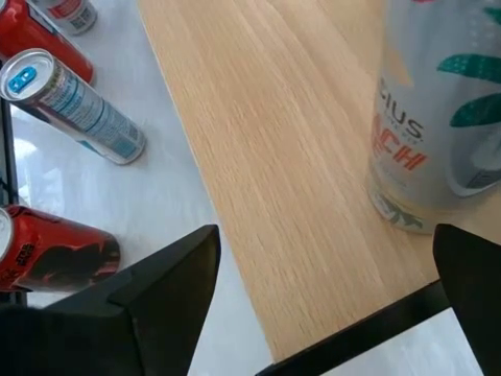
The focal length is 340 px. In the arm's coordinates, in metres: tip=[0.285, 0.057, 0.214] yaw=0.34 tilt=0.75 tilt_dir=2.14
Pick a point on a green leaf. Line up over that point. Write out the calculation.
Green leaf: at (492, 109)
Spot straight below the gripper: (347, 273)
Error right in the image ≈ 0.042 m
Error up in the image ≈ 0.022 m
Image right, in the arm's axes = (cos(yaw), sin(yaw)) = (cos(0.34), sin(0.34)) = (0.943, 0.333)
Image up, in the arm's axes = (-sin(yaw), cos(yaw)) = (-0.333, 0.943)
Move = error right × image right + error up × image up = 0.042 × (0.943, 0.333) + 0.022 × (-0.333, 0.943) = (0.032, 0.035) m
New position = tip + move = (0.285, 0.057) + (0.032, 0.035) = (0.317, 0.092) m
Length of the move = √(0.032² + 0.035²) = 0.047 m
Lined up before the move (within 0.02 m)? 0.047 ≥ 0.02, so no
